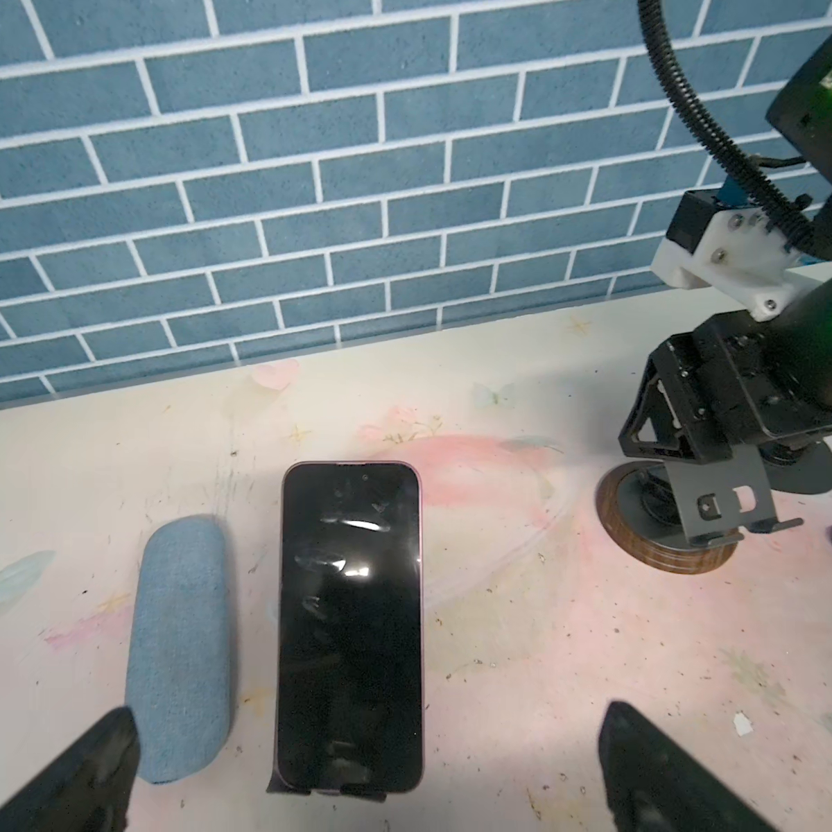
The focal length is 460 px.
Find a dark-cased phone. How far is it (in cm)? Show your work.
Position in the image: (348, 663)
Edges: (279, 628), (421, 628)
Size in pixels = 421 − 279 = 142 px
True size ≈ 6.9 cm
Distance from the camera = focal length × true size / size in pixels = 460 × 6.9 / 142 = 22.4 cm
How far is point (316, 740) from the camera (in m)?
0.221
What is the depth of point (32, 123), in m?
0.372
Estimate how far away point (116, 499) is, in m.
0.414
